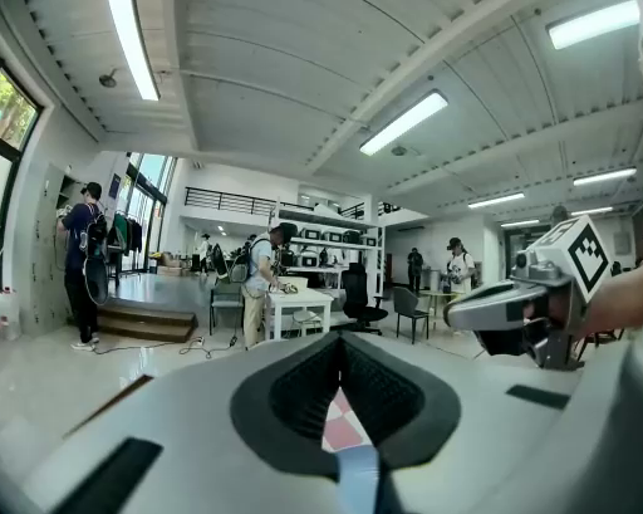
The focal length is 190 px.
Question: Which has the lower depth value, the point at column 367, row 106 or the point at column 362, row 69?
Answer: the point at column 362, row 69

Question: Estimate the distance between the camera and the point at column 249, row 314. Answer in meters.
Answer: around 1.99 meters

Question: What's the camera depth reading for the point at column 320, row 223? Answer in meters.
Answer: around 3.35 meters

